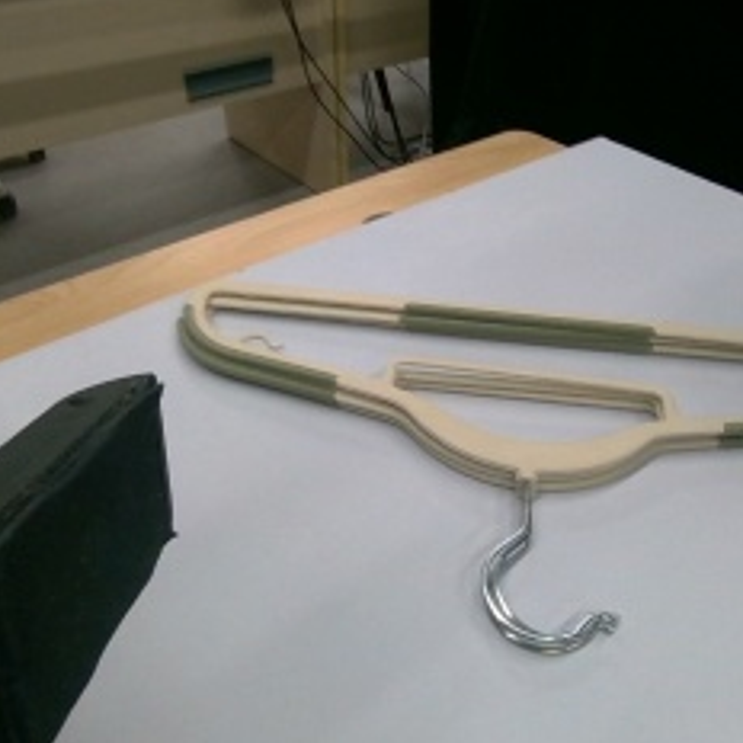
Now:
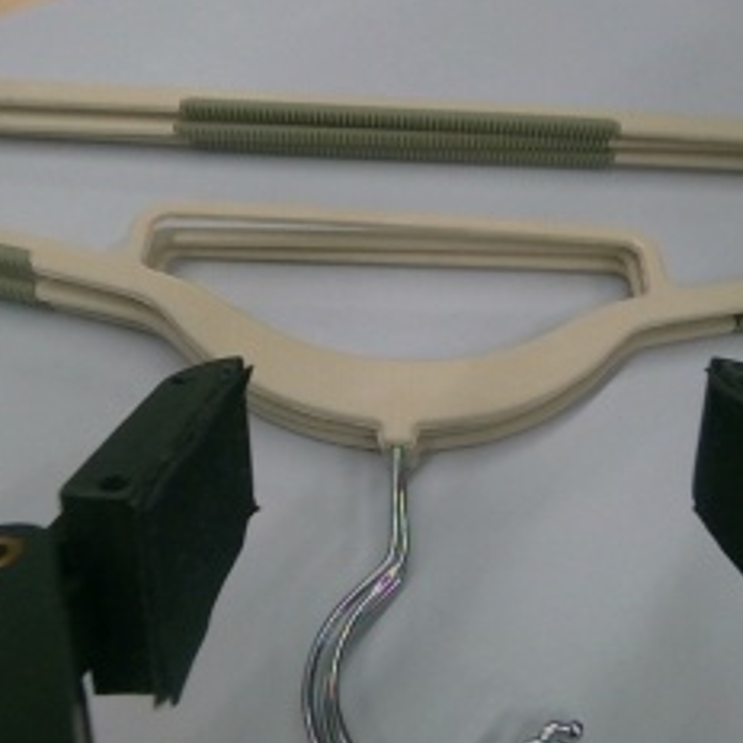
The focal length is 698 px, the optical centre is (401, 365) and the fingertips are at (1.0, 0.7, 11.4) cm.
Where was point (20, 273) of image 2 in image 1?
[329, 386]
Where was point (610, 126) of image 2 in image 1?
[649, 330]
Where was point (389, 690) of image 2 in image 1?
[520, 592]
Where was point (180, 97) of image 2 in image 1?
[404, 302]
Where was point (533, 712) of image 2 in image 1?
[596, 610]
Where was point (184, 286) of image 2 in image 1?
[414, 398]
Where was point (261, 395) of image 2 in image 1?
[455, 453]
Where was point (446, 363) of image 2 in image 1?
[553, 444]
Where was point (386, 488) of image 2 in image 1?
[518, 505]
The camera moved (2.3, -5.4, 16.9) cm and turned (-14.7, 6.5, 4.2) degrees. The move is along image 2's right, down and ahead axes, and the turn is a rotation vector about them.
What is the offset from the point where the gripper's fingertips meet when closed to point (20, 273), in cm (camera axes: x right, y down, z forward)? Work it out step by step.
Same point in image 1: (329, 386)
Lens distortion: small
Corrected for the turn = (329, 386) rotated by (14.7, -6.5, -4.2) degrees = (239, 211)
Shift in x = 239 - 20 = 219 px
Pixels from centre = 239 - 401 = -162 px
Depth = (focal length * move right - pixels from centre * move ahead) / shift = (698 * 2.3 - (-162) * 16.9) / 219 = (1605.4 - (-2737.8)) / 219 = 4343.2 / 219 = 19.8 cm
Right of the camera = (x - centre x) * depth / focal length = (20 - 401) * 19.8 / 698 = -10.8 cm
Down from the camera = (y - centre y) * depth / focal length = (273 - 365) * 19.8 / 698 = -2.6 cm
From the fingertips = (right, down, depth) - fingertips = (-10.8, -2.6, 19.8) - (1.0, 0.7, 11.4) = (-11.8, -3.3, 8.4) cm
Would the fingertips close on that exact spot? no
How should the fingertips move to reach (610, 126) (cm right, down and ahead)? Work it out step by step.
Same point in image 1: (649, 330)
Lens distortion: small
Corrected for the turn = (649, 330) rotated by (14.7, -6.5, -4.2) degrees = (563, 132)
Shift in x = 563 - 610 = -47 px
Pixels from centre = 563 - 401 = 162 px
Depth = (focal length * move right - pixels from centre * move ahead) / shift = (698 * 2.3 - 162 * 16.9) / (-47) = (1605.4 - 2737.8) / (-47) = -1132.4 / (-47) = 24.1 cm
Right of the camera = (x - centre x) * depth / focal length = (610 - 401) * 24.1 / 698 = 7.2 cm
Down from the camera = (y - centre y) * depth / focal length = (126 - 365) * 24.1 / 698 = -8.3 cm
From the fingertips = (right, down, depth) - fingertips = (7.2, -8.3, 24.1) - (1.0, 0.7, 11.4) = (6.2, -9.0, 12.7) cm
Would the fingertips close on that exact spot? no
